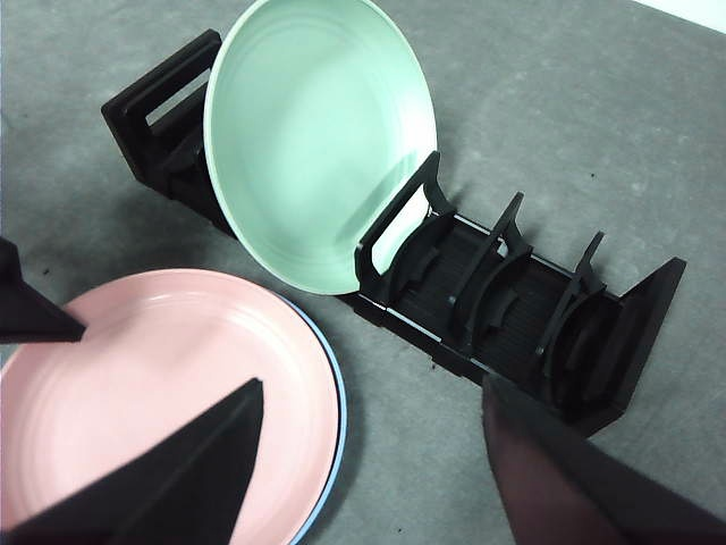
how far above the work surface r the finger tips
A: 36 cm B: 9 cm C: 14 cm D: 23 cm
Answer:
D
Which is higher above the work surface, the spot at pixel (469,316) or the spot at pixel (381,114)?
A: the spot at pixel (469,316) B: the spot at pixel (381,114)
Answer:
B
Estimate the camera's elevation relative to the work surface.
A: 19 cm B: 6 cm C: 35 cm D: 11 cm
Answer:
C
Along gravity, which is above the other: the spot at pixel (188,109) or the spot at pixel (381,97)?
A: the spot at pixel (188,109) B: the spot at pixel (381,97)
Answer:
B
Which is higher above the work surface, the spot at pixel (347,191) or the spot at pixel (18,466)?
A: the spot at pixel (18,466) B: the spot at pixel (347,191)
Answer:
B
